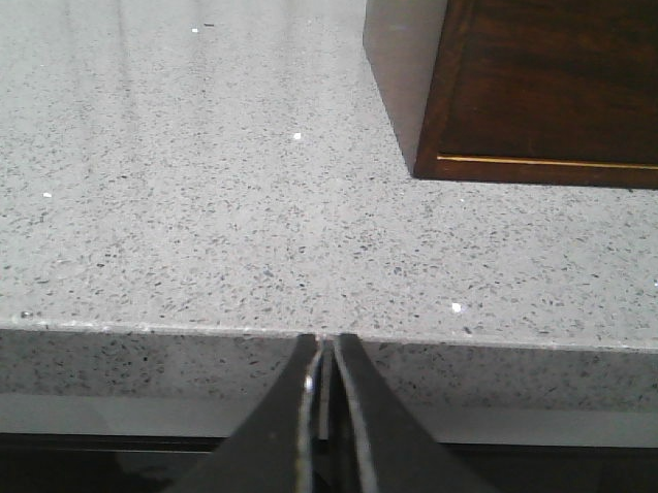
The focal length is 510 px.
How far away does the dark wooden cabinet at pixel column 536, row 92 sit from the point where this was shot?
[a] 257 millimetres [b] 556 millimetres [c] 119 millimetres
[a] 257 millimetres

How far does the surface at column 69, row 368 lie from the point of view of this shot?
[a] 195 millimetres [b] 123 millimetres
[a] 195 millimetres

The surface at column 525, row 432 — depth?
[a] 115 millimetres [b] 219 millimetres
[b] 219 millimetres

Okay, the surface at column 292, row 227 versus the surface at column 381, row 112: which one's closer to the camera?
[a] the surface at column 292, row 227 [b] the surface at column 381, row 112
[a] the surface at column 292, row 227

